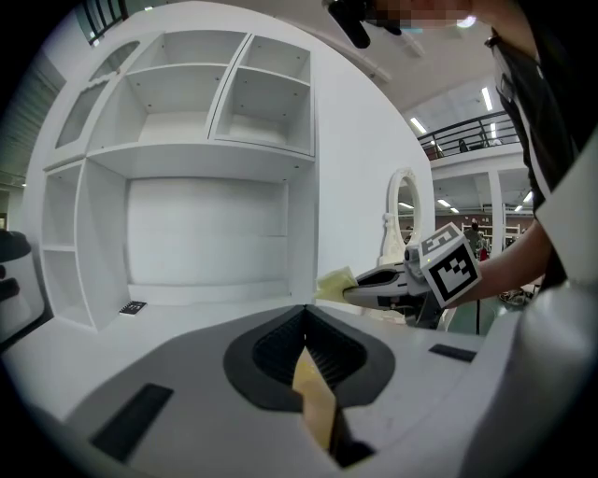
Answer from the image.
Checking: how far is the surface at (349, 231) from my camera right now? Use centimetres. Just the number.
77
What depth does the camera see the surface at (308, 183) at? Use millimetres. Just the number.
416
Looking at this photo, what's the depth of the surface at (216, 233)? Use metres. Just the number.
0.50
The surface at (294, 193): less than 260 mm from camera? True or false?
False.
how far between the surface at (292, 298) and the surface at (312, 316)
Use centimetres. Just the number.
49
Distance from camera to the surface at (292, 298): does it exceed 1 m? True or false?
False.
